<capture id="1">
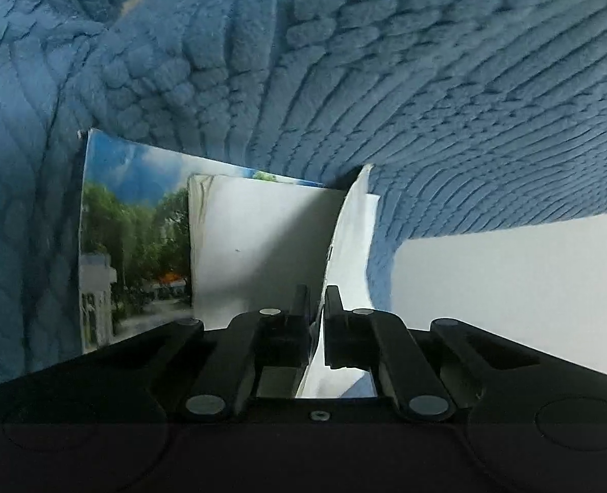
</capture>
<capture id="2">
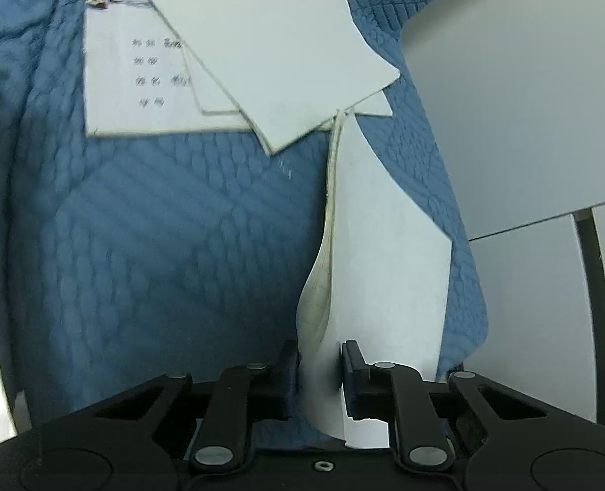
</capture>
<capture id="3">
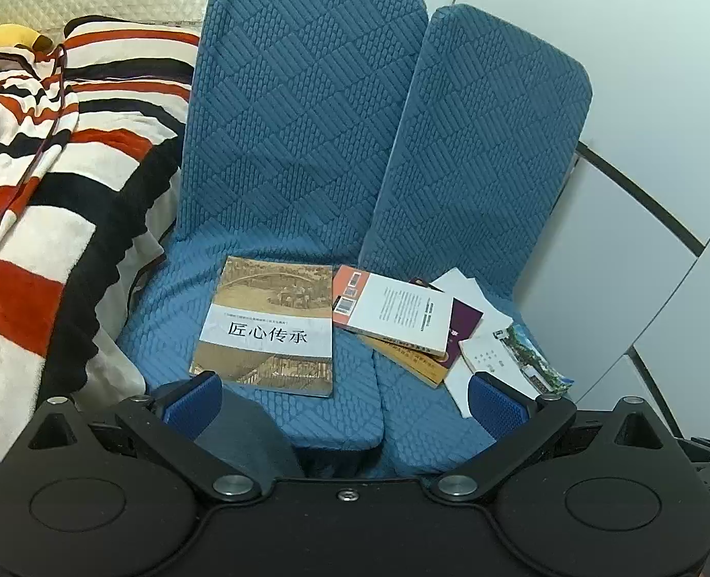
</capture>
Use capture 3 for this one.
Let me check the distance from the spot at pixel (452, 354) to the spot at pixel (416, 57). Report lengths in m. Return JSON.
{"answer_m": 0.490}

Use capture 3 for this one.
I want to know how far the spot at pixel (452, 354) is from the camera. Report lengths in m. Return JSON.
{"answer_m": 0.608}

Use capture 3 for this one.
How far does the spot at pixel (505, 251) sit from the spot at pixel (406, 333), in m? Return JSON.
{"answer_m": 0.319}

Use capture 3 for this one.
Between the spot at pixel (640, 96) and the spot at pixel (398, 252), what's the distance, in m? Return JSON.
{"answer_m": 0.607}

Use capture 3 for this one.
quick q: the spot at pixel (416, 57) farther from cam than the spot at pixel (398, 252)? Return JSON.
{"answer": false}

